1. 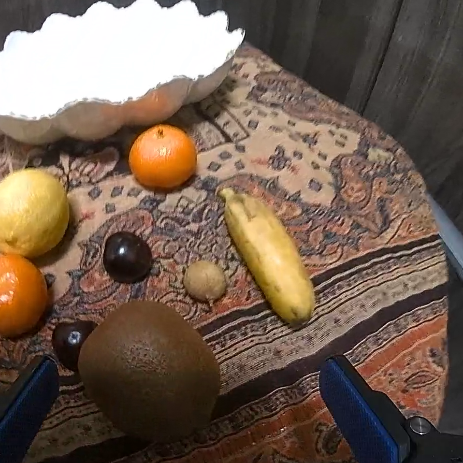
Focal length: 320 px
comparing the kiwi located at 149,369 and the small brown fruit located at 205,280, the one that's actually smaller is the small brown fruit.
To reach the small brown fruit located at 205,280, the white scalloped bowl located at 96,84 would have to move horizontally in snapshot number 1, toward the right.
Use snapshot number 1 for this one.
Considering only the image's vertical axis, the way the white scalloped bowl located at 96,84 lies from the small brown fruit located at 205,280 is up.
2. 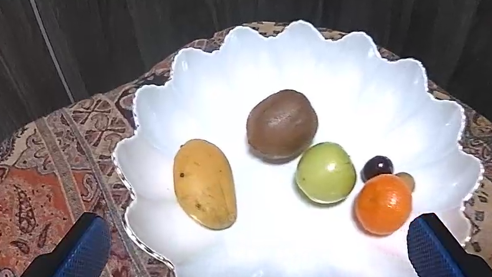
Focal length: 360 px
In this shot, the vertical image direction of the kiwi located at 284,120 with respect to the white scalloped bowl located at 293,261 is up.
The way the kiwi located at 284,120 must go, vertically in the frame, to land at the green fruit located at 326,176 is down.
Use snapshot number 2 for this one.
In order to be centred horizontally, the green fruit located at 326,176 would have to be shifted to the left.
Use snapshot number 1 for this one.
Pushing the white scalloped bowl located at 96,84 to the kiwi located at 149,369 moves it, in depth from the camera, closer
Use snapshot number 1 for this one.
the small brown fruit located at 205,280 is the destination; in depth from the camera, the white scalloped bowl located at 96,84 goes closer
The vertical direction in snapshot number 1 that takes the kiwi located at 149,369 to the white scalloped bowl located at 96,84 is up.
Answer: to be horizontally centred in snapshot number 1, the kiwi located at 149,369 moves right.
